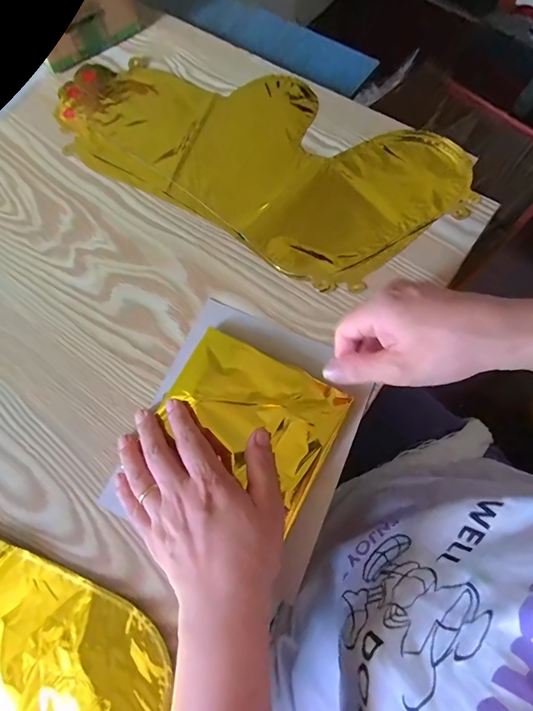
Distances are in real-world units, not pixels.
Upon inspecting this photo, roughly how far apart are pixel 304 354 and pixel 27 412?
24.2 cm

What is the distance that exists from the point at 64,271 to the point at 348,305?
273mm

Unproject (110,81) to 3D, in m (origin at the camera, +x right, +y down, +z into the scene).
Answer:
(-0.186, -0.327, 0.466)

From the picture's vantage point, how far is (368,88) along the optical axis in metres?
0.85

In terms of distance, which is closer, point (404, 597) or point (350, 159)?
point (404, 597)

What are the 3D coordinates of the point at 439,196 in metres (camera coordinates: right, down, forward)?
(0.170, -0.156, 0.385)

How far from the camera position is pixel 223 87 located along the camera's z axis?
1.498ft

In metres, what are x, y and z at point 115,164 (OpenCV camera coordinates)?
(-0.163, -0.206, 0.421)

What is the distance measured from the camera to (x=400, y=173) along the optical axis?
40.0 centimetres

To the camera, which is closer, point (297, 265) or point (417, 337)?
point (417, 337)

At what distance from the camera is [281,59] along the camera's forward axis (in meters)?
0.52

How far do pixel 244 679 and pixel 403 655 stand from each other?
0.298 feet

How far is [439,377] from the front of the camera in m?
0.25

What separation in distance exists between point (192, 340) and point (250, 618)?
0.21 m

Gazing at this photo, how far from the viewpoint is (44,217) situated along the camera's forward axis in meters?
0.40

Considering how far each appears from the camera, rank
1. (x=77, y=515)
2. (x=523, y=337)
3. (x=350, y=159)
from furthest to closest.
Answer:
(x=350, y=159) → (x=77, y=515) → (x=523, y=337)

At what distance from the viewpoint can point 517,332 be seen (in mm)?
232

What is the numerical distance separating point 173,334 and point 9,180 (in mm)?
268

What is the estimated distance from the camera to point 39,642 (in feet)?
0.88

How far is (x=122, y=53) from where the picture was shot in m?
0.48

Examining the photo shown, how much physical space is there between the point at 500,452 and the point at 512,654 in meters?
0.40

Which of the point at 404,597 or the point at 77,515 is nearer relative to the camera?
the point at 404,597

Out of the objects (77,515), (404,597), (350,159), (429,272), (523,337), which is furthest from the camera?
(350,159)
